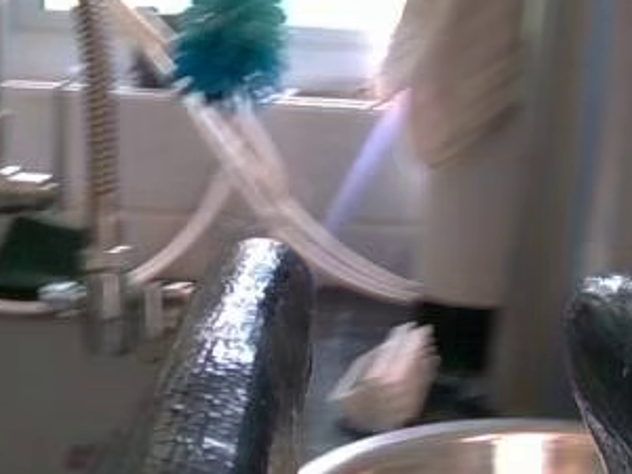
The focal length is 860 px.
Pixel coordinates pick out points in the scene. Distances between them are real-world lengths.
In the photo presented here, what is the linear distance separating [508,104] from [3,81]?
30.3 centimetres

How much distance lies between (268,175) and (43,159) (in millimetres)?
160

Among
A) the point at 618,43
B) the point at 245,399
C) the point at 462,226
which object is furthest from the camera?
the point at 462,226

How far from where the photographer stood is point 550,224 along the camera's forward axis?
32.9 cm

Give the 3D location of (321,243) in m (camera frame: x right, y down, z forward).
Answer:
(0.003, 0.003, 0.494)

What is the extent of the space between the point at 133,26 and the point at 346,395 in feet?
0.74

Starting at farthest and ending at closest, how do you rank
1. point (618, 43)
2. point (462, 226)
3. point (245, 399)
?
point (462, 226) → point (618, 43) → point (245, 399)

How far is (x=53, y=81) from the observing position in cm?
53.5

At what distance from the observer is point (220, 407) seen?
0.06 meters

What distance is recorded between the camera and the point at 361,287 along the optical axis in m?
0.49

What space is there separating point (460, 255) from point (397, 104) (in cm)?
13.1

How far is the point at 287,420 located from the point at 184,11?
0.36 m

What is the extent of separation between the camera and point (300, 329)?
8.4 cm

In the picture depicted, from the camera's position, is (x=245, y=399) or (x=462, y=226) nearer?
(x=245, y=399)

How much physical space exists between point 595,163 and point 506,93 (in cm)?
11.0

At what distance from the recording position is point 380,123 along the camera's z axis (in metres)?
0.53

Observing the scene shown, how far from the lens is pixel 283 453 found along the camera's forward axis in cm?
6.8

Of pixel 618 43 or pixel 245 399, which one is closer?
pixel 245 399

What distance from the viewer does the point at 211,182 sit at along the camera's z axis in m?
0.54

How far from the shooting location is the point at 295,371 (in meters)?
0.08

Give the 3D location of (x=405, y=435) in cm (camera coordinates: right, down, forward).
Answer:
(2.2, 4.9, 21.0)

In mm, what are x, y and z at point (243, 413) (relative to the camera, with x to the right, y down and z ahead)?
(-5, 13, 63)
